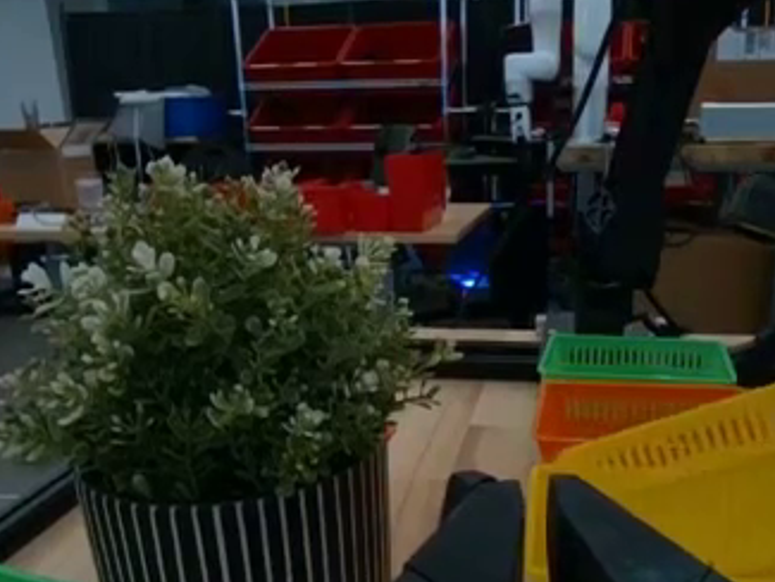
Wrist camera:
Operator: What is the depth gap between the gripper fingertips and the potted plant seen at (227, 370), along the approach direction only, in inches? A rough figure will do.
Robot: About 6 inches along the axis.
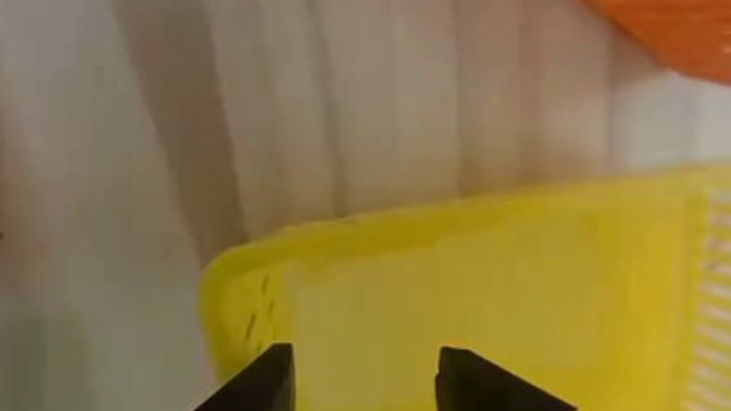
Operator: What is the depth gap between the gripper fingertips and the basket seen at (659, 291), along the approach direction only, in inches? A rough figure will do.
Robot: About 3 inches along the axis.
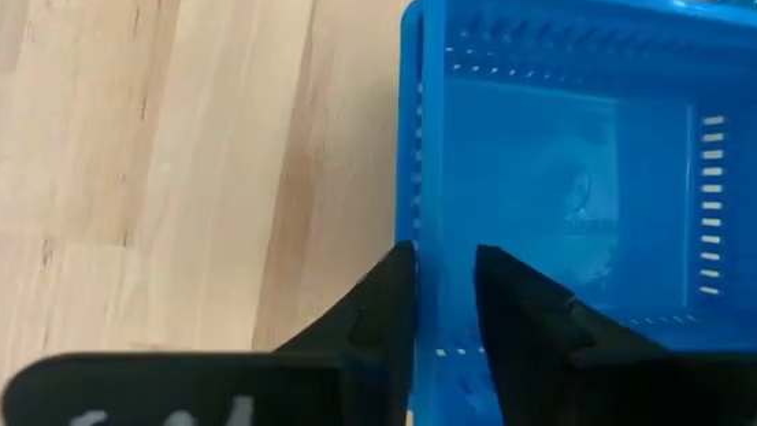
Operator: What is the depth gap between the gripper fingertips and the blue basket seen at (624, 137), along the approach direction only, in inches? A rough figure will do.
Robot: About 3 inches along the axis.
